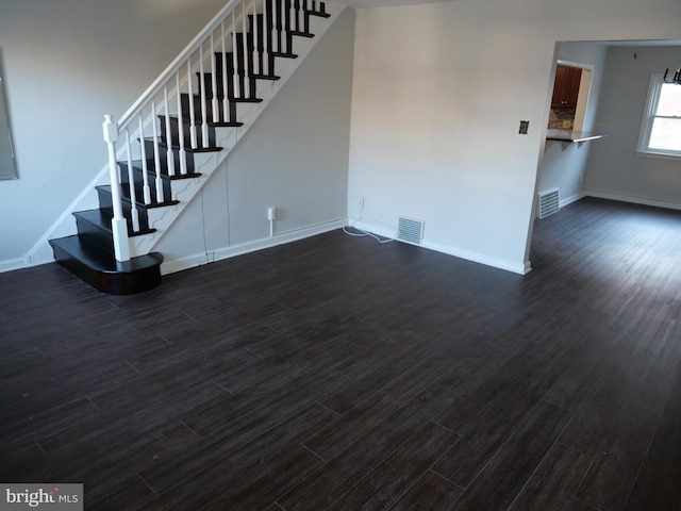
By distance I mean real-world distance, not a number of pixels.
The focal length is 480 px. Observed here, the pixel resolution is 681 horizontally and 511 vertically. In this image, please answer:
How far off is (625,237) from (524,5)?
3382mm

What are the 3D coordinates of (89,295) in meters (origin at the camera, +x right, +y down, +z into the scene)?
(-1.98, 0.32, 3.83)

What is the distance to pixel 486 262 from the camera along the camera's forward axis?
4.94 meters

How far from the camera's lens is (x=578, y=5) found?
3885 mm

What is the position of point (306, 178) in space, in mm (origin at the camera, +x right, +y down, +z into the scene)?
(-375, -863, 5426)

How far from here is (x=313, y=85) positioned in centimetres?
518

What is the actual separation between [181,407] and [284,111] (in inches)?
130

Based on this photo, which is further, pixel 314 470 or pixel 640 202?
pixel 640 202

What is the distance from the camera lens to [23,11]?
376 cm

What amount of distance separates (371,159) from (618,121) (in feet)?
16.2

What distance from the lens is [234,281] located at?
4.28 m

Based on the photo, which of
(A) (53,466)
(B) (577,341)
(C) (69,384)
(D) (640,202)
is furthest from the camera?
(D) (640,202)

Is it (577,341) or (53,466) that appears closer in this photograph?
(53,466)

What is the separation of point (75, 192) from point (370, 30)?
346 cm

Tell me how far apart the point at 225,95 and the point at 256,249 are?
5.12 feet

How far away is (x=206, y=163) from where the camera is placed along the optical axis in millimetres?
4375

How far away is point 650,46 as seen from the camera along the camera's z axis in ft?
24.1

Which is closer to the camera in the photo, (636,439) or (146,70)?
(636,439)

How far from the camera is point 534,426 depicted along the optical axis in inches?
102

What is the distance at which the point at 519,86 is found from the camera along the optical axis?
4359 millimetres

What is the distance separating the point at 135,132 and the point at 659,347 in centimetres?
475

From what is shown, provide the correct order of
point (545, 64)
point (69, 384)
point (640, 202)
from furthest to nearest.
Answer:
1. point (640, 202)
2. point (545, 64)
3. point (69, 384)

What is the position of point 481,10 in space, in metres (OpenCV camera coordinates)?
(1.30, -2.26, 4.46)
